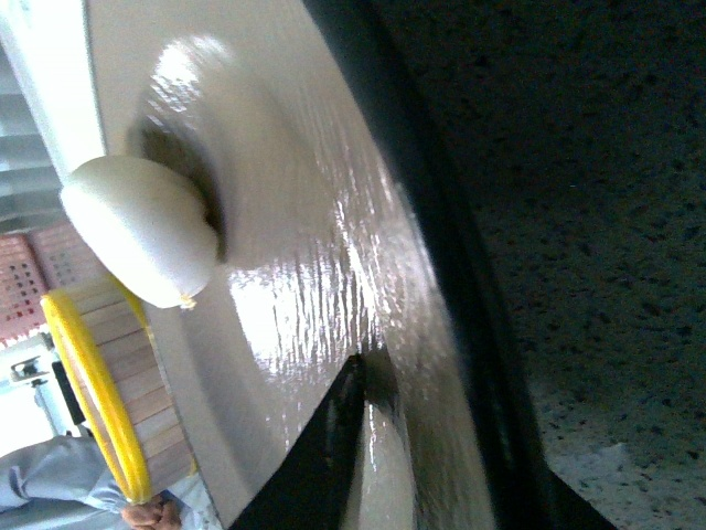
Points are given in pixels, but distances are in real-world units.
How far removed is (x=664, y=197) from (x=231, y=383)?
0.532 ft

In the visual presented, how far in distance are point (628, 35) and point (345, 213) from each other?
5.3cm

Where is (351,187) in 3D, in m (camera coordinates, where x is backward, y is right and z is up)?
(-0.065, 0.000, 0.012)

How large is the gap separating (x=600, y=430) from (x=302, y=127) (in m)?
0.088

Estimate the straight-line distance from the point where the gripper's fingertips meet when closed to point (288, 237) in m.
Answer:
0.039

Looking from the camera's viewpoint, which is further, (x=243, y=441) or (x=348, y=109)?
(x=243, y=441)

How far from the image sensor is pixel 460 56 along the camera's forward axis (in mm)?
88

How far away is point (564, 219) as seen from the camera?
0.085m

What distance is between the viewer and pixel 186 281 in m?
0.150

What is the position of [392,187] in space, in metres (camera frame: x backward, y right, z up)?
(-0.055, 0.005, 0.010)

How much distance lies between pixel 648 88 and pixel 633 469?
0.248 ft

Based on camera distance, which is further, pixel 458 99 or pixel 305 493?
pixel 458 99

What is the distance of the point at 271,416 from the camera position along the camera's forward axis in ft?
0.512

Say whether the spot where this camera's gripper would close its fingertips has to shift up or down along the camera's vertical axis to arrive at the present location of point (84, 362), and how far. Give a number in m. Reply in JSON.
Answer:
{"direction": "down", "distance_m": 0.050}

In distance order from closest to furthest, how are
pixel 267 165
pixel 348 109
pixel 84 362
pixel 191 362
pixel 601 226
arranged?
pixel 348 109, pixel 601 226, pixel 267 165, pixel 191 362, pixel 84 362

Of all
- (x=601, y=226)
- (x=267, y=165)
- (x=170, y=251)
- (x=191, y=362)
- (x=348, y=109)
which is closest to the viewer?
(x=348, y=109)

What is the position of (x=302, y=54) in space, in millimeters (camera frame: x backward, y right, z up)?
(-60, -7, 30)

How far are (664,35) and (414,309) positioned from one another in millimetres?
57

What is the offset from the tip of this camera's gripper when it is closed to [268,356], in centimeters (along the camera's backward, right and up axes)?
(-4.5, -3.6, -0.6)

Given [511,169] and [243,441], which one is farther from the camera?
[243,441]

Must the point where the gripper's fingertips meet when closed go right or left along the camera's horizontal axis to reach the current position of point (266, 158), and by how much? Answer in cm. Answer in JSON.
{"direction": "left", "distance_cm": 2.8}

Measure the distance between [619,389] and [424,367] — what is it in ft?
0.166

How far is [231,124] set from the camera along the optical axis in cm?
11.2

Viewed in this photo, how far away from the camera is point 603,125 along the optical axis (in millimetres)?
75

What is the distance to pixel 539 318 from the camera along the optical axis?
0.314 ft

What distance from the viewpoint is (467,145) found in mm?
93

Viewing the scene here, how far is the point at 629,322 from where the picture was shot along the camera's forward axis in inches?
3.28
